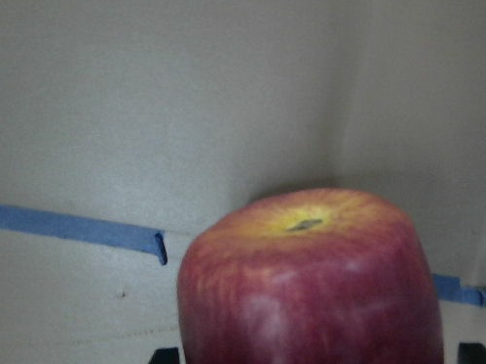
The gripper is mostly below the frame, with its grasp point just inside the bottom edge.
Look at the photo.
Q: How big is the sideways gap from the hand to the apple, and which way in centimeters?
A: left 0.5
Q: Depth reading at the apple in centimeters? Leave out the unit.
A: 11.1
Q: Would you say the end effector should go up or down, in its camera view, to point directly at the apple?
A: up
